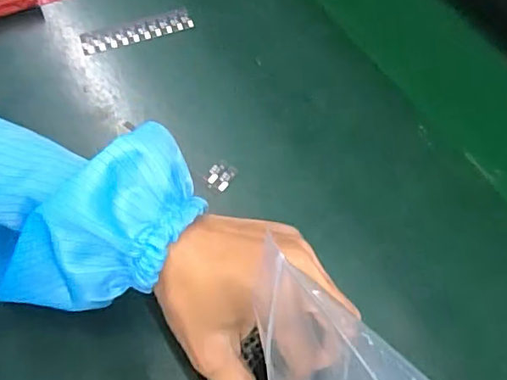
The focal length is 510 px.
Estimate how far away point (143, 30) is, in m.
0.456
